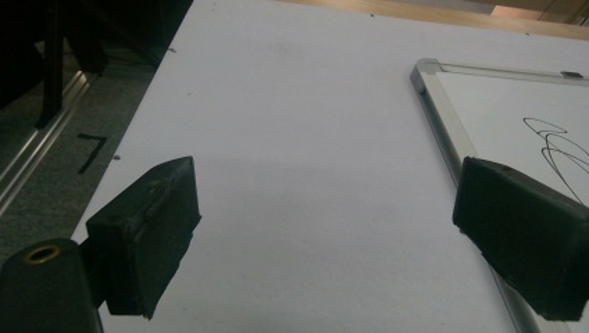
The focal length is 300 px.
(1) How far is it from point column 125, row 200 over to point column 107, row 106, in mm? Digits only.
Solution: 1286
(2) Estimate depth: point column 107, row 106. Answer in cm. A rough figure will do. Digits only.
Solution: 114
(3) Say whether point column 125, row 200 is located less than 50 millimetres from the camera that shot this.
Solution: No.
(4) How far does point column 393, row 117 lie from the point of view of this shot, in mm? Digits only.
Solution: 242
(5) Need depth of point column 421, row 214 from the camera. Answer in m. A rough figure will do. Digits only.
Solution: 0.19
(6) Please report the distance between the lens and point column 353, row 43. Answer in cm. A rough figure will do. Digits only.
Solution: 31
